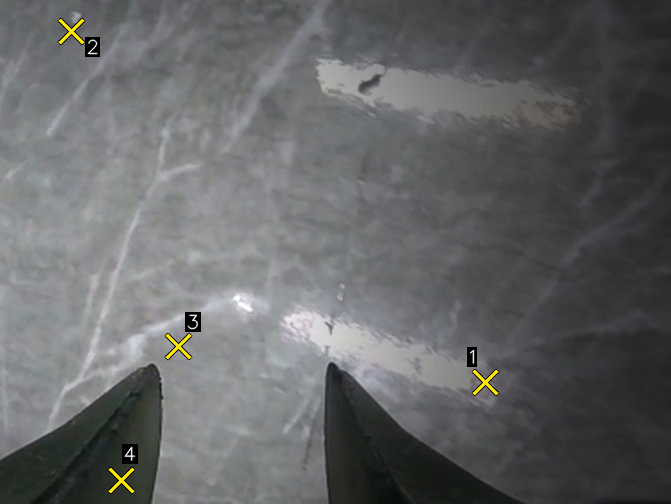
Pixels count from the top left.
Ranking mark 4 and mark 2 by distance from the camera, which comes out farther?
mark 2

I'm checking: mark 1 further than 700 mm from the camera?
no

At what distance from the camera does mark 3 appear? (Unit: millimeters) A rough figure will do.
360 mm

